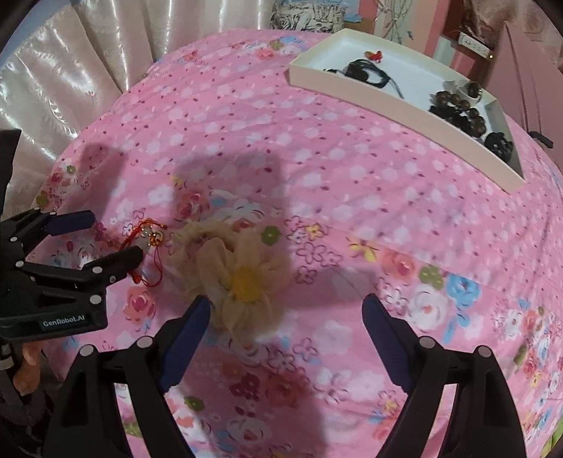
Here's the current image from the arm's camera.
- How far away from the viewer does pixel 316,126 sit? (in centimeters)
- 21.5cm
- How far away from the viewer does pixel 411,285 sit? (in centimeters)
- 14.5cm
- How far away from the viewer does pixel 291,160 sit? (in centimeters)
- 19.6cm
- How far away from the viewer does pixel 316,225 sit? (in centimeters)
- 16.9cm
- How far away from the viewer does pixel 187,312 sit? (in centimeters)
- 9.0cm
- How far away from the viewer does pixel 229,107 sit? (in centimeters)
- 23.2cm
